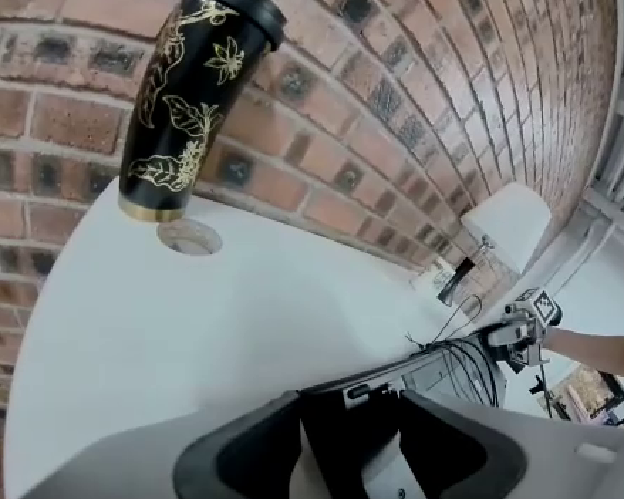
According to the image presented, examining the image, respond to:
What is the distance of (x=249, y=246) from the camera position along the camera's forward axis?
232 mm

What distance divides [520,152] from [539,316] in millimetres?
503

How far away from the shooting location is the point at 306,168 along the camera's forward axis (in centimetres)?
30.1

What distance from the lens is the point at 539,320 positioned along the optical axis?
0.261m

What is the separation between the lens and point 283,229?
0.315 m

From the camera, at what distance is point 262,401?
101mm

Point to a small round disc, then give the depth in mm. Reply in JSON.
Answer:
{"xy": [191, 238], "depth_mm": 191}

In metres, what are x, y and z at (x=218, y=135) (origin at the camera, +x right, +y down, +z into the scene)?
(-0.108, -0.131, 0.235)

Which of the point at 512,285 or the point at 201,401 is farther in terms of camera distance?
the point at 512,285

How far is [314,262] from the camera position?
0.929 feet

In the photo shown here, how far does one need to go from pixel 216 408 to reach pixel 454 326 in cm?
48.5

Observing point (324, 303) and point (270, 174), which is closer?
point (324, 303)

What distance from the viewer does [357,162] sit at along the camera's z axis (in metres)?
0.324

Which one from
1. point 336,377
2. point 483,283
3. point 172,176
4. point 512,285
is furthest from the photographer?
point 512,285

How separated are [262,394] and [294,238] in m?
0.230

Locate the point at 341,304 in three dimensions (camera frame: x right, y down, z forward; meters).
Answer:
(0.032, 0.061, 0.231)

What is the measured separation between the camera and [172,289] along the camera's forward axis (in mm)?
136

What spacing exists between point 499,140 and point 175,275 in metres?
0.667
